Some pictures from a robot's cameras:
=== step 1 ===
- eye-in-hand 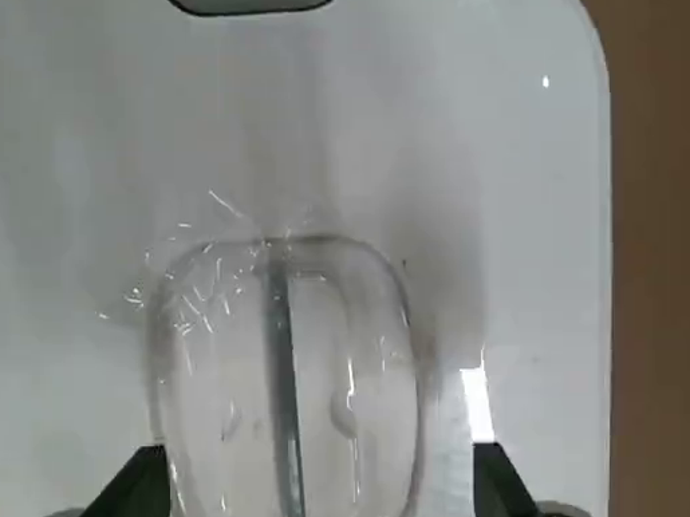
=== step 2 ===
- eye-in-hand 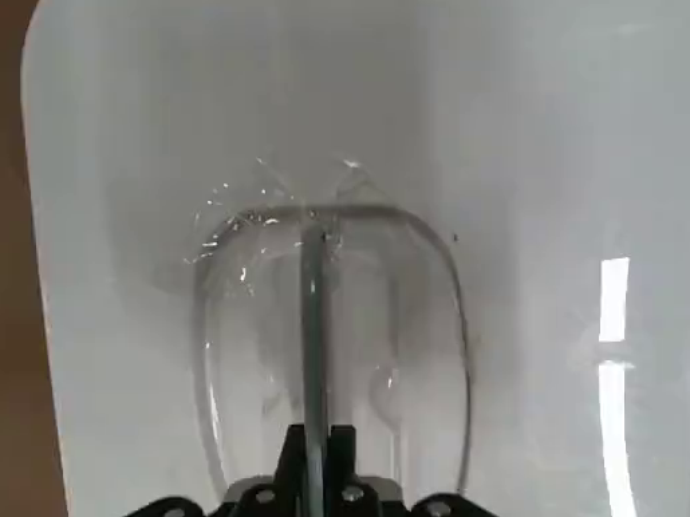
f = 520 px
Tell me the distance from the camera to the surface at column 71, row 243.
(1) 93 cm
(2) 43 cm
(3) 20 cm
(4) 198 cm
(3) 20 cm
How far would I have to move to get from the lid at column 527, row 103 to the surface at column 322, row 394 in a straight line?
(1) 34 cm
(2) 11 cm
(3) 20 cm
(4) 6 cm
(2) 11 cm
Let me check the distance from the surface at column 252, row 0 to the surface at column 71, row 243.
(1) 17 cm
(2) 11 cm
(2) 11 cm
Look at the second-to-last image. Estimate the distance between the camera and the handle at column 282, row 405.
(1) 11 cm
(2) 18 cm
(2) 18 cm
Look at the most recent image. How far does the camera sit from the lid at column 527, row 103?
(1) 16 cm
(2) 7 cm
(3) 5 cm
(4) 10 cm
(1) 16 cm
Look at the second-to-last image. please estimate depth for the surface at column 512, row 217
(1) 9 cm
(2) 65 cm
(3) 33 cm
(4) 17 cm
(4) 17 cm
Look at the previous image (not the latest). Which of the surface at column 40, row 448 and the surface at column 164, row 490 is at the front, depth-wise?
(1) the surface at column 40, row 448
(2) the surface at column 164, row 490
(2) the surface at column 164, row 490
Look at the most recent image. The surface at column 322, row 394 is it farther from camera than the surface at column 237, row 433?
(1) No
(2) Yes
(1) No
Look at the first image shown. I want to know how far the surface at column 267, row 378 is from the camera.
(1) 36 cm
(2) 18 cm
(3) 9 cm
(2) 18 cm
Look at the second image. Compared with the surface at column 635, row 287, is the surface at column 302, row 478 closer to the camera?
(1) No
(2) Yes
(2) Yes
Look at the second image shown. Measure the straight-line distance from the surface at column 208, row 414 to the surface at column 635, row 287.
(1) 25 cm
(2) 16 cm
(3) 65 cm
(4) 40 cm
(2) 16 cm
